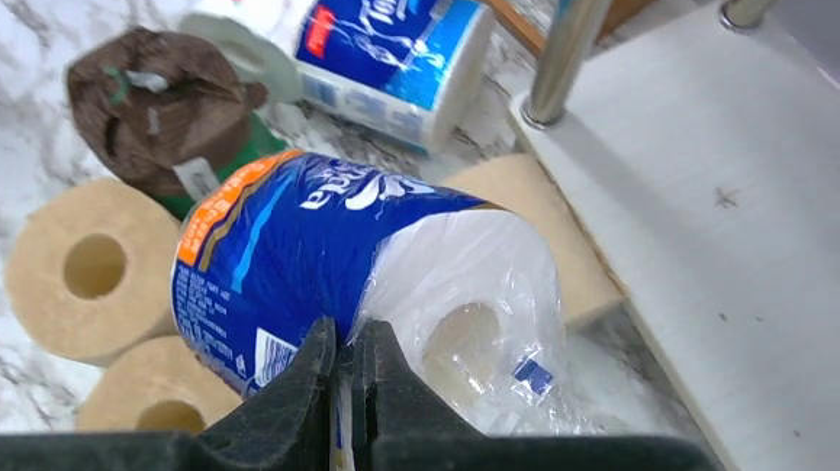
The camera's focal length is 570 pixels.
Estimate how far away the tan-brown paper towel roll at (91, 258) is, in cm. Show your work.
True size ~ 11.2 cm
Edges: (88, 362), (95, 181)
Size in pixels = sqrt((95 - 88)**2 + (362 - 181)**2) = 181 px
Depth = focal length * true size / size in pixels = 570 * 11.2 / 181 = 35.3 cm
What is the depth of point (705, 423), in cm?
33.0
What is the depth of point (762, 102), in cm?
38.1
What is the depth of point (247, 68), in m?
0.454
